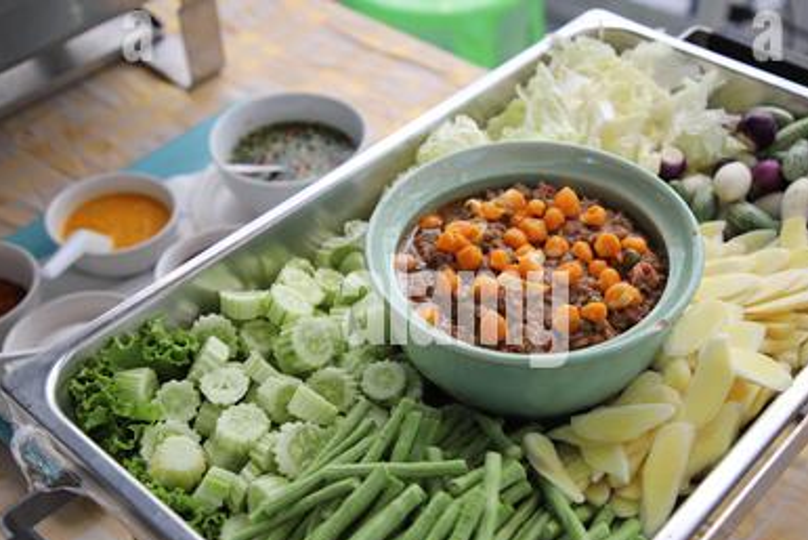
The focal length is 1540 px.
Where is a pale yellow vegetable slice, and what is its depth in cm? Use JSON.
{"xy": [664, 473], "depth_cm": 87.9}
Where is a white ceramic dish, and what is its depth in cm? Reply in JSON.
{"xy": [267, 116], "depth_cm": 119.2}
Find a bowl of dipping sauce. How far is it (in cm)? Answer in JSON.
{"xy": [284, 143], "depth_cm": 118.5}
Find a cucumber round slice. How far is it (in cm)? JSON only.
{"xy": [177, 463], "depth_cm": 89.2}
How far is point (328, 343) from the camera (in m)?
0.957
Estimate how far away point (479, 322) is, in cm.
89.6
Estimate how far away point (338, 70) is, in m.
1.366
